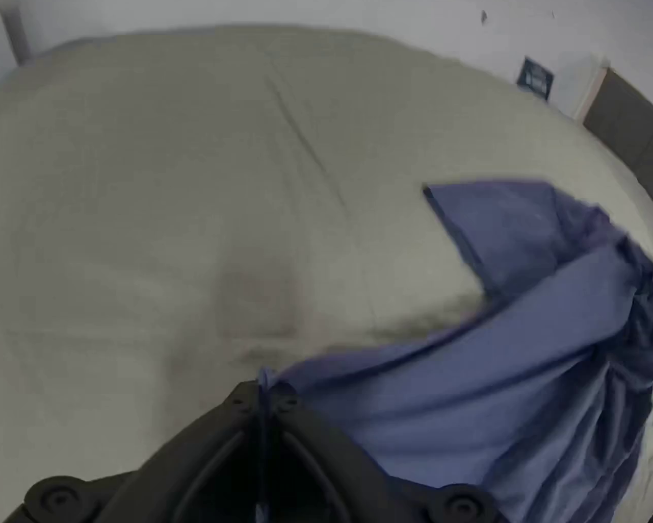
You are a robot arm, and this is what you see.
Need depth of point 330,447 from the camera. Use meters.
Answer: 0.070 meters.
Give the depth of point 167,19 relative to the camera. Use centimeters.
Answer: 58.3 centimeters.
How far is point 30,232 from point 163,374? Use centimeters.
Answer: 17.4 centimeters.
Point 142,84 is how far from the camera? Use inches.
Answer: 11.7 inches.
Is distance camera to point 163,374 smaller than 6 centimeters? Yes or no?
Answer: No.
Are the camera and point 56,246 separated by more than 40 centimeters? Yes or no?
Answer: No.
